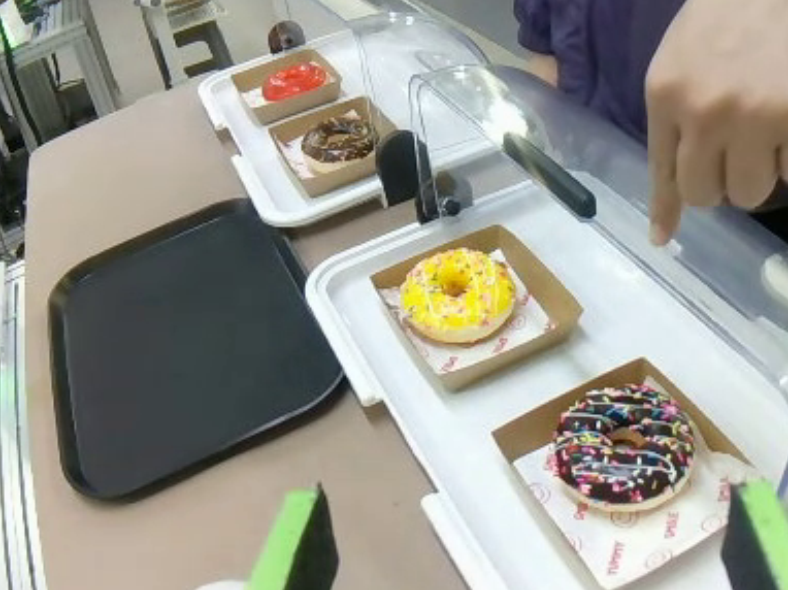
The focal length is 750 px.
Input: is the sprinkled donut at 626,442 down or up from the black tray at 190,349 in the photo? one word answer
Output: down
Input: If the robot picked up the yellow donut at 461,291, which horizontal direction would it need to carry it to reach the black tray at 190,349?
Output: left
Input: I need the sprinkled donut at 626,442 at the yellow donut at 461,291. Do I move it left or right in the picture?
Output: left
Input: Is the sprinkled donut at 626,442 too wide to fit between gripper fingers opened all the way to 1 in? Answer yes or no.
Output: Yes
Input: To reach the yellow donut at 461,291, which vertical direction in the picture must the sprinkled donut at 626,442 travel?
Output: up
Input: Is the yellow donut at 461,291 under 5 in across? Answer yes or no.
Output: Yes
